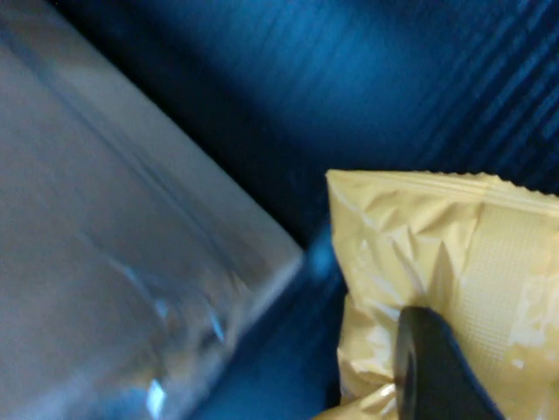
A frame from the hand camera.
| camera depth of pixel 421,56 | 12 centimetres |
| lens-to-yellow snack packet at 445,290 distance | 11 centimetres |
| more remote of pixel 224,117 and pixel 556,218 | pixel 224,117 |
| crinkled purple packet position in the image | crinkled purple packet not found |
